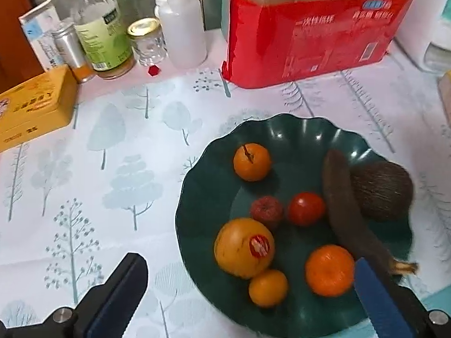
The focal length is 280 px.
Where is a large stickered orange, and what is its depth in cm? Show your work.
Position in the image: (245, 248)
Endpoints: (217, 235), (272, 260)
Apparent size = sqrt((272 - 217)**2 + (260 - 235)**2) = 60 px
True size ~ 5.0 cm
Depth = focal length * true size / apparent size = 280 * 5.0 / 60 = 23.3 cm
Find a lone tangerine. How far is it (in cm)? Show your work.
Position in the image: (252, 161)
Endpoints: (252, 143), (252, 182)
Apparent size = 182 - 143 = 39 px
True size ~ 4.0 cm
Depth = focal length * true size / apparent size = 280 * 4.0 / 39 = 28.7 cm
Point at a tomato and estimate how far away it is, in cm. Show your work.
Position in the image: (307, 208)
Endpoints: (287, 209), (325, 209)
Apparent size = 325 - 287 = 38 px
True size ~ 3.7 cm
Depth = focal length * true size / apparent size = 280 * 3.7 / 38 = 27.3 cm
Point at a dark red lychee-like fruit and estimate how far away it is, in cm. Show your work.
Position in the image: (266, 210)
Endpoints: (253, 202), (282, 217)
Apparent size = sqrt((282 - 253)**2 + (217 - 202)**2) = 33 px
True size ~ 3.1 cm
Depth = focal length * true size / apparent size = 280 * 3.1 / 33 = 26.3 cm
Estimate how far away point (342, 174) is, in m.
0.276
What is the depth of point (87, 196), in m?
0.305
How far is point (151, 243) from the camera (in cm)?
27.9
